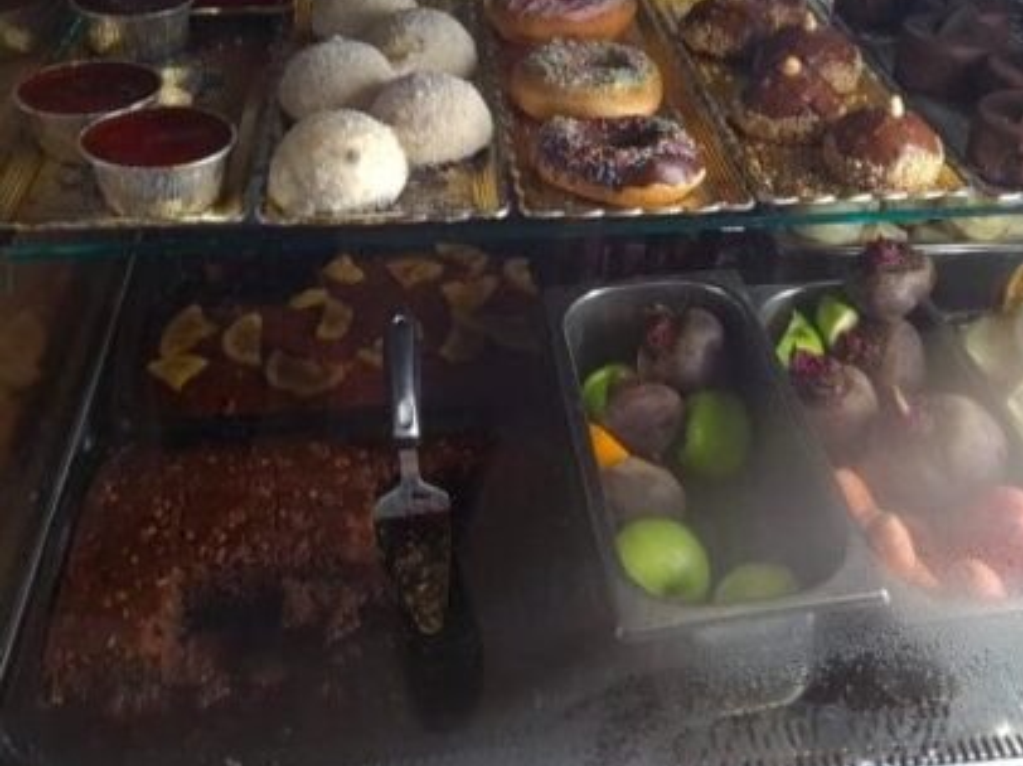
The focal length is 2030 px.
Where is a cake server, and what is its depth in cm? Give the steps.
Location: (411, 497)
Edges: (396, 313), (424, 633)
Apparent size = √((424 - 396)² + (633 - 313)²) = 321 px
Physical size ≈ 20.4 cm
Distance from the camera = focal length · physical size / apparent size = 2030 · 20.4 / 321 = 129.0 cm
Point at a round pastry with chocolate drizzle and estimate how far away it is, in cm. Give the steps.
Location: (621, 160)
Edges: (535, 149), (704, 170)
Apparent size = √((704 - 535)² + (170 - 149)²) = 170 px
Physical size ≈ 10.1 cm
Distance from the camera = focal length · physical size / apparent size = 2030 · 10.1 / 170 = 120.6 cm
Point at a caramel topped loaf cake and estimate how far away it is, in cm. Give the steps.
Location: (210, 565)
Edges: (44, 656), (391, 467)
Apparent size = √((391 - 44)² + (656 - 467)²) = 395 px
Physical size ≈ 24.9 cm
Distance from the camera = focal length · physical size / apparent size = 2030 · 24.9 / 395 = 128.0 cm
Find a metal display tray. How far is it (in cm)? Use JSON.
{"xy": [1021, 469], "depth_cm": 134.4}
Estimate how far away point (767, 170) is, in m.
1.255
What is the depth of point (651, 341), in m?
1.404
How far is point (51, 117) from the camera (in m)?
1.175
